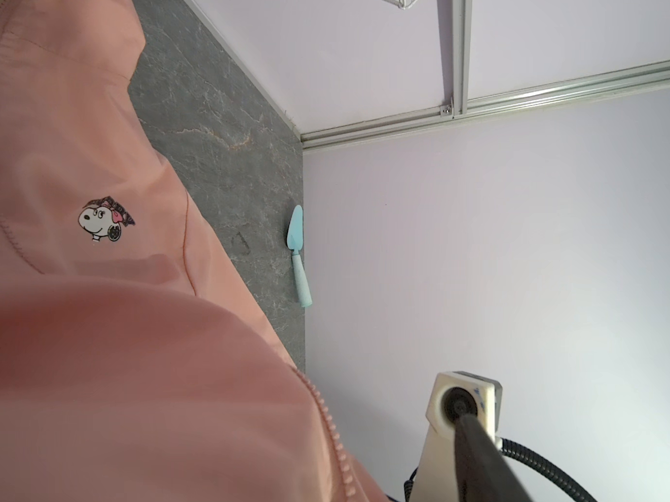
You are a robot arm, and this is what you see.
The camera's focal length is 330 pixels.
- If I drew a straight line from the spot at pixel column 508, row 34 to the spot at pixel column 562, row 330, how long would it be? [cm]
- around 54.9 centimeters
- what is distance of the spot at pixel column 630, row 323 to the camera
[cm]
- around 57.8 centimeters
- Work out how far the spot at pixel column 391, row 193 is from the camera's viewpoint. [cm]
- around 78.6 centimeters
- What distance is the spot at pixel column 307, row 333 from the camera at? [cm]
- around 79.5 centimeters
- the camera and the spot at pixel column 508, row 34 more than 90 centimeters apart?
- no
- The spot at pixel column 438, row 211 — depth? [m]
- around 0.741 meters
